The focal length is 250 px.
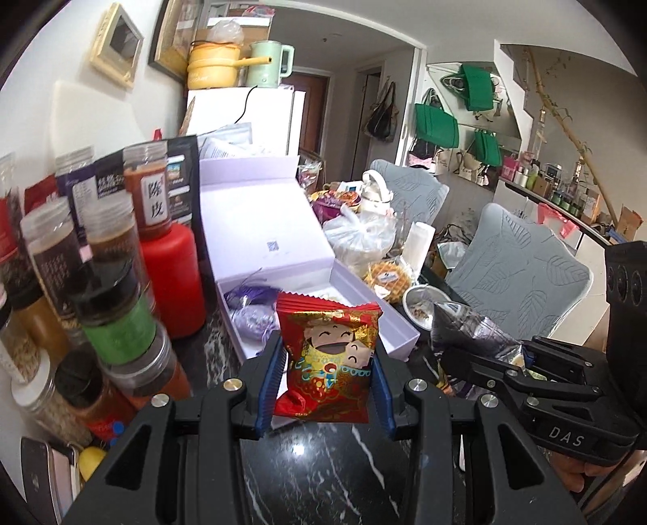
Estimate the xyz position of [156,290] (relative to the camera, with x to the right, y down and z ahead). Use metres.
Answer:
(-0.207, 0.022, 0.261)

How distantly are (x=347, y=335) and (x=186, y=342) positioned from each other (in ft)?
1.034

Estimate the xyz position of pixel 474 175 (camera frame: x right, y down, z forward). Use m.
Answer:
(1.577, -1.021, 2.082)

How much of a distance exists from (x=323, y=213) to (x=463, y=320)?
0.529 m

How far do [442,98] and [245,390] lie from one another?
8.226ft

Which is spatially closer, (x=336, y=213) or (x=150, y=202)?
(x=150, y=202)

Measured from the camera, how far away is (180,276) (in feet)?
0.919

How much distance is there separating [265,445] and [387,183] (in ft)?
3.198

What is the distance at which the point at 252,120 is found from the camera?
34.06 inches

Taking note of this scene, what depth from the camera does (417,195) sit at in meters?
0.801

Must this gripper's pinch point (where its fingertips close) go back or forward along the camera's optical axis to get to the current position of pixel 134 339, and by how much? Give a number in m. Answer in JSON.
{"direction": "forward", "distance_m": 0.026}

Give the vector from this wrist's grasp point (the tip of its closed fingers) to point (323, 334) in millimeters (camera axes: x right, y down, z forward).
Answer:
(1, -10, -31)

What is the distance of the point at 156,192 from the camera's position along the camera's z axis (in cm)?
23.2

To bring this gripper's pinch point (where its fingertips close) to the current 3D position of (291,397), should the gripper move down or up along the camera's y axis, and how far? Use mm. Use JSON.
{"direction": "down", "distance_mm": 21}

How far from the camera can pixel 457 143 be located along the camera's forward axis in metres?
1.677

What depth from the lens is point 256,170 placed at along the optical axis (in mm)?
478

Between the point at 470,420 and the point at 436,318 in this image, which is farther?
the point at 436,318

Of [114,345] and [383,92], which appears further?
[383,92]

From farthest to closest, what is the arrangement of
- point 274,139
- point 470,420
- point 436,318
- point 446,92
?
1. point 446,92
2. point 274,139
3. point 436,318
4. point 470,420

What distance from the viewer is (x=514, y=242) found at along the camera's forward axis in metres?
0.588

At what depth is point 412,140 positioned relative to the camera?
1786 mm

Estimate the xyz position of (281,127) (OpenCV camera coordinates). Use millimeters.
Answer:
(-178, -637, 937)

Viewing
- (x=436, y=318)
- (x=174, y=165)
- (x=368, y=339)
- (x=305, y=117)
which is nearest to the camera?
(x=368, y=339)

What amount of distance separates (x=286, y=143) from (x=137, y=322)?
1.034 meters

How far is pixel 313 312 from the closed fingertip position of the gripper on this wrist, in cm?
3.8

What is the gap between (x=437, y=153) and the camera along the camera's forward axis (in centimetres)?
181.7

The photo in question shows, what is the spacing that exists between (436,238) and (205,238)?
6.760ft
